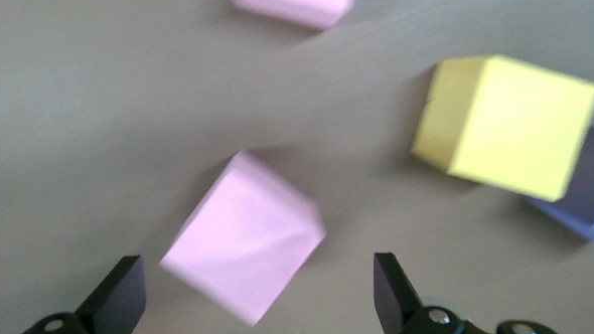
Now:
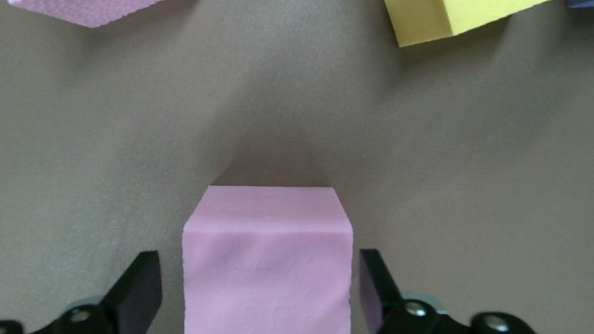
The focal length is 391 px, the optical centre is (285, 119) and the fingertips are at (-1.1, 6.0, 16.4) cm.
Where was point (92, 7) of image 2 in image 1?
[254, 3]
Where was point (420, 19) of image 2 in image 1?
[434, 147]
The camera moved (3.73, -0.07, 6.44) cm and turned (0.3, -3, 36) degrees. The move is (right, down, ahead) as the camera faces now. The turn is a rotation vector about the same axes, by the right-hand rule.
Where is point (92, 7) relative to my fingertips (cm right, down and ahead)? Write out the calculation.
Match in image 1: (254, 3)
Lens distortion: small
With the camera's turn undone = (254, 3) rotated by (-0.3, 3, -36) degrees = (212, 40)
Parallax in x = 212 − 92 = 120 px
Pixels from centre = 212 − 285 = -73 px
Depth = (focal length × move right − pixels from centre × move ahead) / parallax = (391 × 3.73 − (-73) × 6.44) / 120 = (1458.43 − (-470.12)) / 120 = 1928.55 / 120 = 16.1 cm
Right of the camera = (x − centre x) × depth / focal length = (92 − 285) × 16.1 / 391 = -7.9 cm
Down from the camera = (y − centre y) × depth / focal length = (7 − 119) × 16.1 / 391 = -4.6 cm
Offset = (right, down, depth) − fingertips = (-7.9, -4.6, 16.1) − (-1.1, 6.0, 16.4) = (-6.8, -10.6, -0.3) cm
Between the fingers? no
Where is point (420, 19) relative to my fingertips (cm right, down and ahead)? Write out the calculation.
Match in image 1: (434, 147)
Lens distortion: small
With the camera's turn undone = (434, 147) rotated by (-0.3, 3, -36) degrees = (445, 48)
Parallax in y = 48 − 19 = 29 px
Pixels from centre = 48 − 119 = -71 px
Depth = (focal length × move down − pixels from centre × move ahead) / parallax = (391 × (-0.07) − (-71) × 6.44) / 29 = (-27.37 − (-457.24)) / 29 = 429.87 / 29 = 14.8 cm
Right of the camera = (x − centre x) × depth / focal length = (420 − 285) × 14.8 / 391 = 5.1 cm
Down from the camera = (y − centre y) × depth / focal length = (19 − 119) × 14.8 / 391 = -3.8 cm
Offset = (right, down, depth) − fingertips = (5.1, -3.8, 14.8) − (-1.1, 6.0, 16.4) = (6.2, -9.8, -1.6) cm
Between the fingers? no
